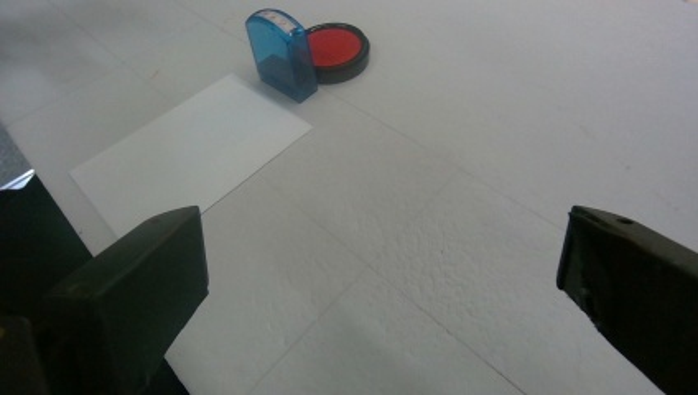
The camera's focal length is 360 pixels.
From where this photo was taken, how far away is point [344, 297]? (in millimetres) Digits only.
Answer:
193
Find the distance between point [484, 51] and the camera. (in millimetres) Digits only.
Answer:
303
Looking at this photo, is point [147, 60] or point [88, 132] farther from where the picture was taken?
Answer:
point [147, 60]
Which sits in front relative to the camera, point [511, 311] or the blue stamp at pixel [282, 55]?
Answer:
point [511, 311]
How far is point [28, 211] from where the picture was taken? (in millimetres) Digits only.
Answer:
248
